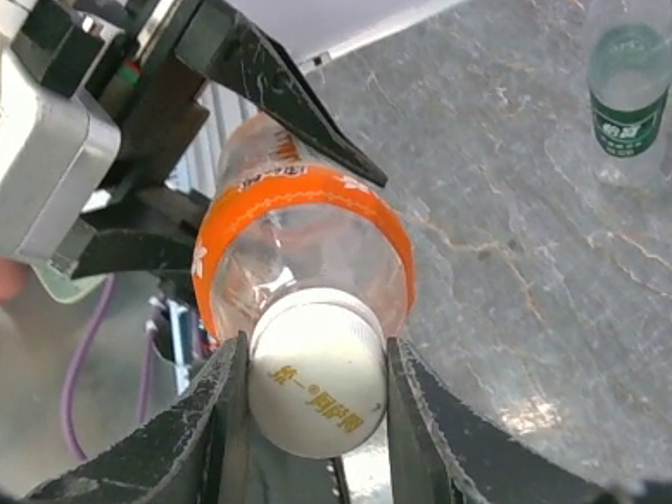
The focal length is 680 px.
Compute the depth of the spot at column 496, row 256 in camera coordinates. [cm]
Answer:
~56.4 cm
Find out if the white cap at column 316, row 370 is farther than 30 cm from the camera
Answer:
no
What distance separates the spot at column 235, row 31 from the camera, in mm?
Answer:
~198 mm
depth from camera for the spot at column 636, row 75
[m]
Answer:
~0.423 m
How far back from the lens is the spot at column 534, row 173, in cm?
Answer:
~58.4 cm
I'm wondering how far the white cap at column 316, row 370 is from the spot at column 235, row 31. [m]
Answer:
~0.111 m
